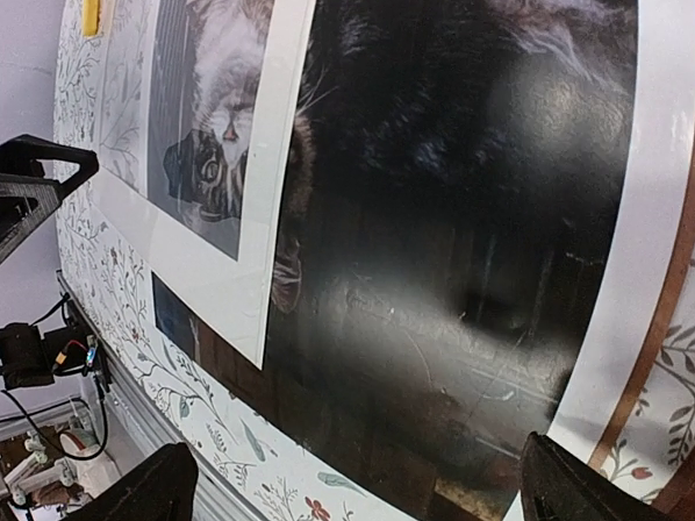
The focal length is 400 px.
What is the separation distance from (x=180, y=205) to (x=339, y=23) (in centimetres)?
14.3

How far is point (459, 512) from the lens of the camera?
130 millimetres

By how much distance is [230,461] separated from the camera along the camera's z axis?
0.824 feet

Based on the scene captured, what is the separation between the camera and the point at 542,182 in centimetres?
9.5

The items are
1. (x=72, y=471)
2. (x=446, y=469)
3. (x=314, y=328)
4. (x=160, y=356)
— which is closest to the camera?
(x=446, y=469)

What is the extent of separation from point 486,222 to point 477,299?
23 millimetres

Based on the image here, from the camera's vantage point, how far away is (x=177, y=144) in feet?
0.69

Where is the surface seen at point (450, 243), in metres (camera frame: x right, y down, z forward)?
(0.031, -0.005, 0.116)

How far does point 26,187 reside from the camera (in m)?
0.17

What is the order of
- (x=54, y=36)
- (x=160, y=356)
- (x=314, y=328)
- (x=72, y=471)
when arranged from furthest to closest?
(x=72, y=471) > (x=54, y=36) > (x=160, y=356) > (x=314, y=328)

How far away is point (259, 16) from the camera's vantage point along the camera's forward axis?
15.0 cm

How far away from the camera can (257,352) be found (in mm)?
192

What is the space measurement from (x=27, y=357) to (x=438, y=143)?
565mm

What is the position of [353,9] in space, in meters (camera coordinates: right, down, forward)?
(0.002, -0.088, 0.120)

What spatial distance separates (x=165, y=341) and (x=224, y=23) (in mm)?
226

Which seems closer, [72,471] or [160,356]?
[160,356]

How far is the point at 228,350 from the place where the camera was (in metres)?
0.21

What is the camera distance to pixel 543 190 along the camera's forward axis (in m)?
0.10

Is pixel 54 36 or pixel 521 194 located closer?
pixel 521 194

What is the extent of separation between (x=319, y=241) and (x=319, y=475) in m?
0.12

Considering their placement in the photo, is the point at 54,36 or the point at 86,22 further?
the point at 54,36

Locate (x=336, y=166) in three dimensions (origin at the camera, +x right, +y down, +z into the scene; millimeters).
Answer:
(-4, -33, 139)

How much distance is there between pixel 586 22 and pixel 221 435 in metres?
0.29
